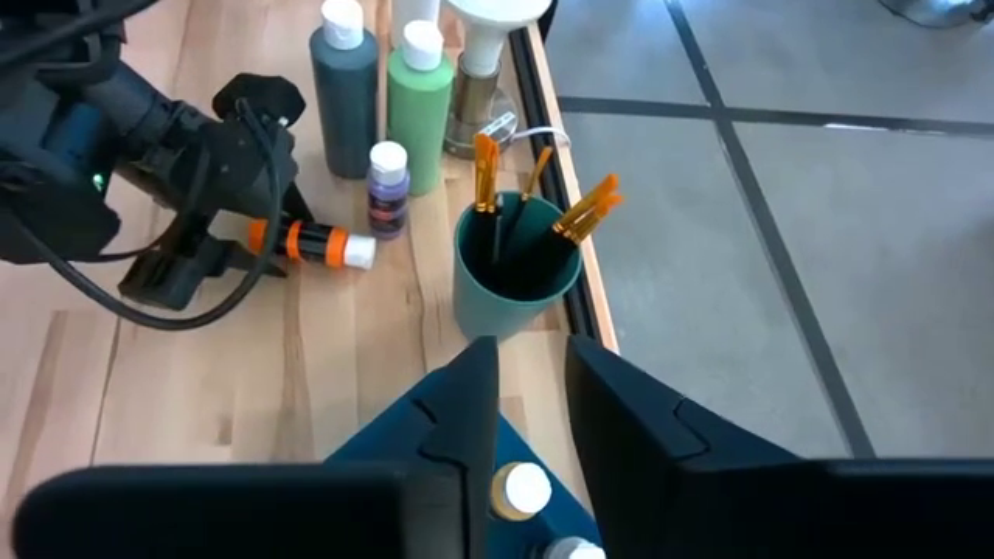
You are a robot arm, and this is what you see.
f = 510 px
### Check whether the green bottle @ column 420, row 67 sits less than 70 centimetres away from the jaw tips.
yes

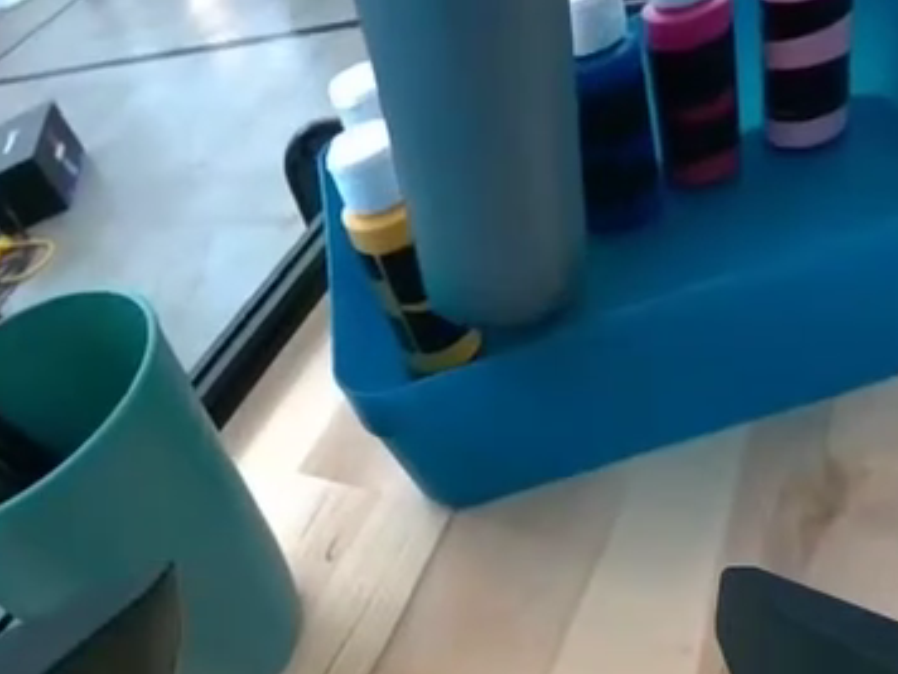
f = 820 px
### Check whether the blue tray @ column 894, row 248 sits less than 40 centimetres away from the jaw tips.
yes

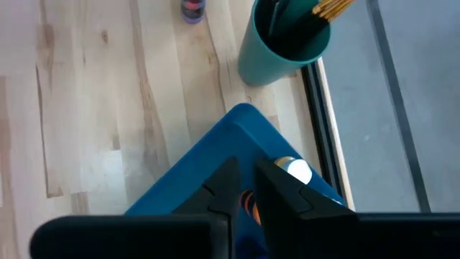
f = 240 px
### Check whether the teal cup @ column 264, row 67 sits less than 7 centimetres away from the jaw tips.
no

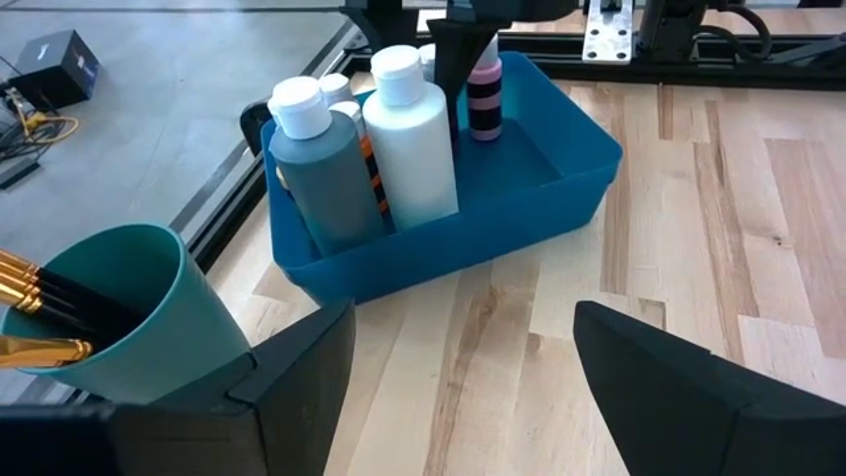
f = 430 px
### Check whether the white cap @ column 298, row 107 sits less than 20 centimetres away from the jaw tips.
yes

